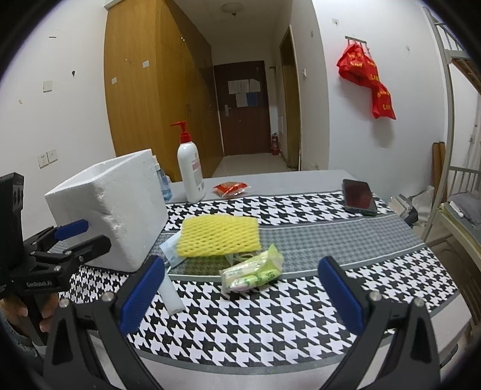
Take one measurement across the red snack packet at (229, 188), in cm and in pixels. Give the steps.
Actual size ≈ 8.4 cm
Endpoints: (215, 192), (247, 185)
Apparent size = √((247 - 215)² + (192 - 185)²) = 33 px
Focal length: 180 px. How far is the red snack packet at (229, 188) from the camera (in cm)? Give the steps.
Distance = focal length × actual size / apparent size = 180 × 8.4 / 33 = 45.8 cm
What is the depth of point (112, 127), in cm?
128.5
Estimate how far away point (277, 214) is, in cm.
36.1
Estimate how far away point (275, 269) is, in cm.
21.0
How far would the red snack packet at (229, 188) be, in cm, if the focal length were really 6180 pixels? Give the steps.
Distance = focal length × actual size / apparent size = 6180 × 8.4 / 33 = 1573.1 cm
